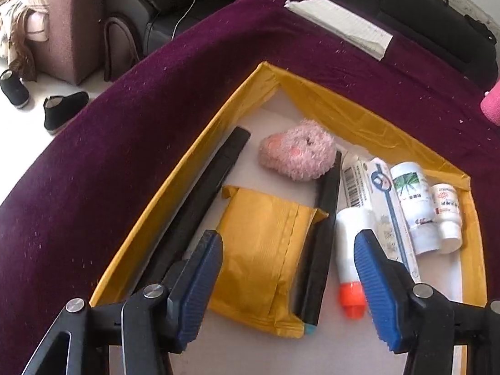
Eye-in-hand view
Prompt: Do you know how wide the pink plush near x=301, y=152 is? A rough figure will do. Answer in a sentence.
Response: A grasp on the pink plush near x=301, y=152 requires a jaw opening of about 2in.

Prompt: Of the pink plush near x=301, y=152 and the small bottle near x=444, y=194, which one is farther from the camera? Answer in a sentence.
Response: Between the small bottle near x=444, y=194 and the pink plush near x=301, y=152, the greater distance from the camera belongs to the small bottle.

